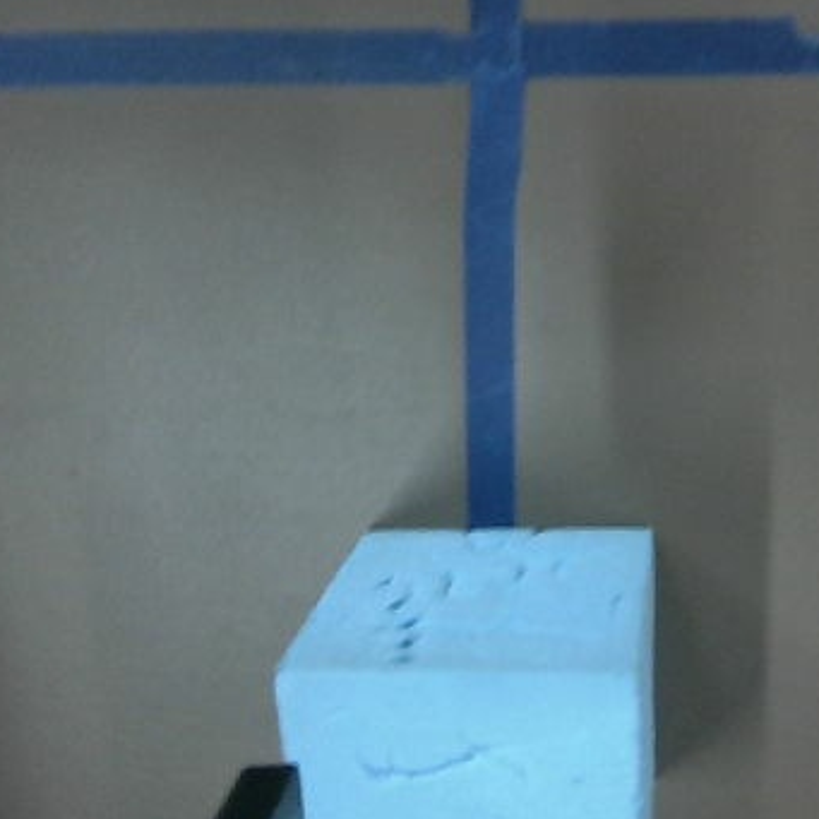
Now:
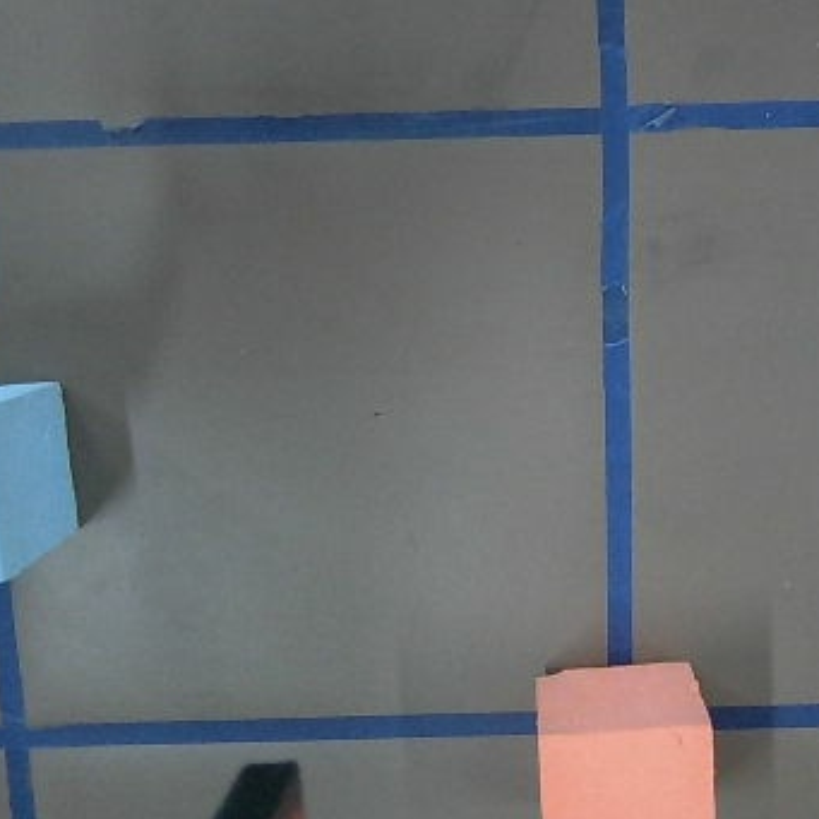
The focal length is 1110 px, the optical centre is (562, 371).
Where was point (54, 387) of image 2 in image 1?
[644, 549]
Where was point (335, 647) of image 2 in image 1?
out of view
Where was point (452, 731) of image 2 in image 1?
out of view
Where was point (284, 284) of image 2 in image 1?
out of view
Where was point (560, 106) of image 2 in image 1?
out of view
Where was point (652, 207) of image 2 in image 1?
out of view
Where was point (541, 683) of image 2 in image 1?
out of view
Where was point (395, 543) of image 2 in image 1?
out of view
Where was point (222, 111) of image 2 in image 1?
out of view
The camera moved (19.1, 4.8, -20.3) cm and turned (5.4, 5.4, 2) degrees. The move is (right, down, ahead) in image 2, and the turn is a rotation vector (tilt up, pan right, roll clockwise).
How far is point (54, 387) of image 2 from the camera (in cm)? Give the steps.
Match in image 1: (644, 549)
Lens distortion: small
With the camera's turn undone = (644, 549) rotated by (-5.4, -5.4, -2) degrees = (548, 656)
Parallax in x = 548 - 54 = 494 px
Pixels from centre = 548 - 562 = -14 px
Depth = (focal length * move right - pixels from centre * move ahead) / parallax = (1110 * 19.1 - (-14) * (-20.3)) / 494 = (21201 - 284.2) / 494 = 20916.8 / 494 = 42.3 cm
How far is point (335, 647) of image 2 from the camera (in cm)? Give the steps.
Match in image 1: out of view, so can't triangulate
Depth ~ 44.3 cm
